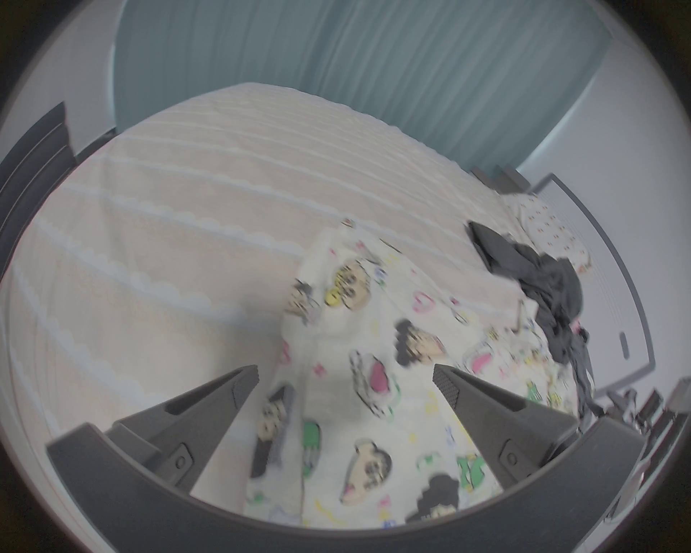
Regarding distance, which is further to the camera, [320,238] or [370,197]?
[370,197]

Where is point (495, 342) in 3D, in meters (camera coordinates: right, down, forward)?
(0.203, 0.089, 0.200)

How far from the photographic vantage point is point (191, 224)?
14.4 centimetres

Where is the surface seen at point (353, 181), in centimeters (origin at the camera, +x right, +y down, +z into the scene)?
(1.6, -15.4, 28.4)

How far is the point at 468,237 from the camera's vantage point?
350 millimetres

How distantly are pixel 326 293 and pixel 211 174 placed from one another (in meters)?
0.210

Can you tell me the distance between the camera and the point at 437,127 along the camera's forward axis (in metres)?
0.952

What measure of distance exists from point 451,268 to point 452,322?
114 mm

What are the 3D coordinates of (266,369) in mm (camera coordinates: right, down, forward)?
(-53, 64, 114)

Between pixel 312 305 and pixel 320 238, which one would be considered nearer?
pixel 312 305

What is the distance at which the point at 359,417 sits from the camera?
0.364 feet

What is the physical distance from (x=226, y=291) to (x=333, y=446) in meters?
0.135

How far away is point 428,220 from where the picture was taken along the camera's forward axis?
31.1cm

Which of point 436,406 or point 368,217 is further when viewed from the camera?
point 368,217

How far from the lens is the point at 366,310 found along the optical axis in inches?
6.00

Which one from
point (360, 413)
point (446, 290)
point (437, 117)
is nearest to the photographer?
point (360, 413)

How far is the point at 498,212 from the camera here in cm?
67.4

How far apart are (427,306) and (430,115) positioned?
4.462 ft

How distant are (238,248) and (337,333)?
4.45 inches

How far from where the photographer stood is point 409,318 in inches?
6.31

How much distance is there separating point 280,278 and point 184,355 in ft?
0.306

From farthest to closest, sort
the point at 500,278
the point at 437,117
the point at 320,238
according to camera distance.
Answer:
the point at 437,117, the point at 500,278, the point at 320,238

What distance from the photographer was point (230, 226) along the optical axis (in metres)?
0.160
